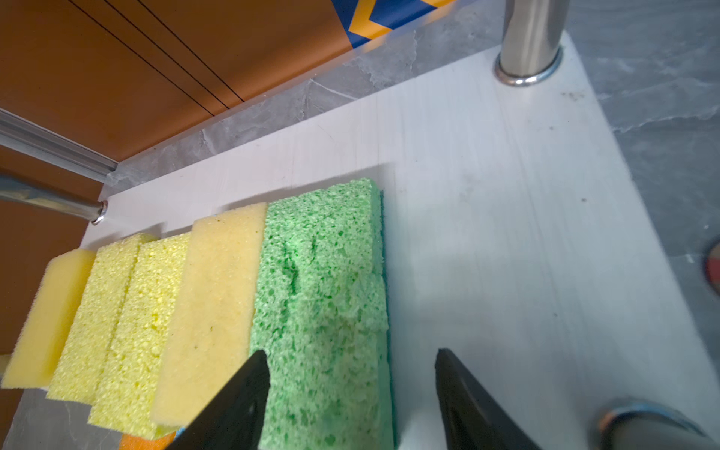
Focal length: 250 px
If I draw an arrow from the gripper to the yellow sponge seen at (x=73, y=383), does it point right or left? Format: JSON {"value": "left"}
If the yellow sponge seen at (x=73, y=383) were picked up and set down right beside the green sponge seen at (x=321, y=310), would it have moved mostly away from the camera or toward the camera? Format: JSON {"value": "toward the camera"}
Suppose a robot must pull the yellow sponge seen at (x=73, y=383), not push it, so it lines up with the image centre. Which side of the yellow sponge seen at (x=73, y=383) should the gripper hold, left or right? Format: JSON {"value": "right"}
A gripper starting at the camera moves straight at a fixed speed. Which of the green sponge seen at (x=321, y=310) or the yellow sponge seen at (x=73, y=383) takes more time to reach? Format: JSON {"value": "the yellow sponge"}
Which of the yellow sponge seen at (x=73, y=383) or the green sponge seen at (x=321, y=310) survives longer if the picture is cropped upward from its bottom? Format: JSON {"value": "the green sponge"}
